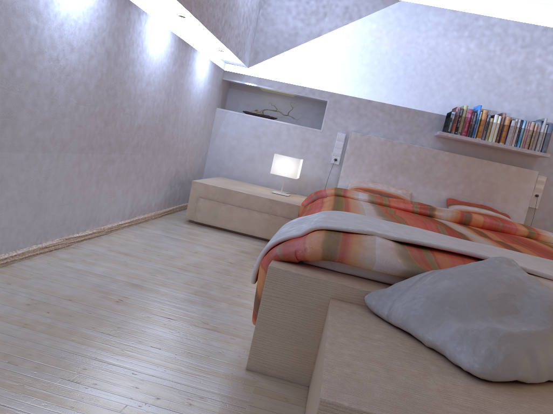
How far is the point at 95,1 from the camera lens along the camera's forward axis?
2.23 metres

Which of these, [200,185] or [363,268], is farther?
[200,185]

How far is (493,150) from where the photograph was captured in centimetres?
425

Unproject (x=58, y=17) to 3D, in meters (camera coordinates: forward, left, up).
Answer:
(2.00, 0.91, 0.79)

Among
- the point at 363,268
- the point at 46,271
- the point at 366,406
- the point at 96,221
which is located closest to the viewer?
the point at 366,406

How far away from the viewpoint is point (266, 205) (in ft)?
11.9

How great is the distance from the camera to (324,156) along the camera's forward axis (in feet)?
14.7

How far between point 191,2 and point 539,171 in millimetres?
3274

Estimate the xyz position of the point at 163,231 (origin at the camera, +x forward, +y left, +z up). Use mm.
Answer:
(3237, 763, -168)

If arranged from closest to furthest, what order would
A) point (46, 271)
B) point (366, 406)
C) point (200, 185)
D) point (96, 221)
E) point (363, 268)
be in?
1. point (366, 406)
2. point (363, 268)
3. point (46, 271)
4. point (96, 221)
5. point (200, 185)

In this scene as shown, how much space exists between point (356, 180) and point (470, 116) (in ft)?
3.58

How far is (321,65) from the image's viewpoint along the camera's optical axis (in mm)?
4392

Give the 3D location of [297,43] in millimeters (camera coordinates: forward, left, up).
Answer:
(4400, -194, 1498)

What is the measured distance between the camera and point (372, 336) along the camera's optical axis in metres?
1.25

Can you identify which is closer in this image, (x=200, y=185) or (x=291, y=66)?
(x=200, y=185)

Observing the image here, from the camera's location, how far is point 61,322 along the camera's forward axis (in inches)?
63.5

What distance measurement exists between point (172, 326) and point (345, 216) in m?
0.81

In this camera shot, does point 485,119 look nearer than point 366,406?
No

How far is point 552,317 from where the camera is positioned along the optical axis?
128 centimetres

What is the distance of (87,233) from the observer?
8.64ft

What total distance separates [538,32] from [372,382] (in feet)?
13.7

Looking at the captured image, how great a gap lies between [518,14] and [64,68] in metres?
3.76

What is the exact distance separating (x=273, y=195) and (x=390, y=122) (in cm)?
132
